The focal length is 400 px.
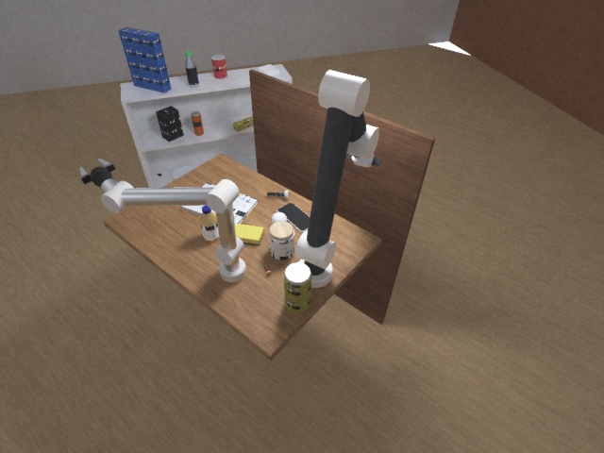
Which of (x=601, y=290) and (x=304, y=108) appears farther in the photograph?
(x=601, y=290)

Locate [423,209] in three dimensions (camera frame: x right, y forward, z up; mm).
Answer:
(854, 2792, 116)

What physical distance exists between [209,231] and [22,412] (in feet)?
4.291

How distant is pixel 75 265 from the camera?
7.830ft

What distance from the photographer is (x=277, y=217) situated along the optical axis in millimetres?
1420

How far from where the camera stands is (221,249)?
46.58 inches

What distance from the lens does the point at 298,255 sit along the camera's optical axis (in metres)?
1.208

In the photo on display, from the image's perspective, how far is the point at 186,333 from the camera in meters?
2.066

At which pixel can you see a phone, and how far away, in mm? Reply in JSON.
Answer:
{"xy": [295, 216], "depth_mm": 1492}

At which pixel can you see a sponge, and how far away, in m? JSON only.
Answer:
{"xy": [249, 234], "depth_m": 1.391}

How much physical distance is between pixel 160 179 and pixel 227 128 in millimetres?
543

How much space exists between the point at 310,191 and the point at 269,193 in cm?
37.6

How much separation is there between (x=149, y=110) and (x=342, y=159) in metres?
1.664

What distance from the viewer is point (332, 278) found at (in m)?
1.291

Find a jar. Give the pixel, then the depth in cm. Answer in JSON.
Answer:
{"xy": [297, 288], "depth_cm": 110.3}

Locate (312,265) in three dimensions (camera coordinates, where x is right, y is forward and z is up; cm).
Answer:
(3.3, 122.3, -12.1)

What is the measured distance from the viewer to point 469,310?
86.38 inches

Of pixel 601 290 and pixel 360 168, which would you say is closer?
pixel 360 168

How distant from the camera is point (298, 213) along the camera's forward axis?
1503 millimetres

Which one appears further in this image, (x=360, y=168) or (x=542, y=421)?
(x=542, y=421)
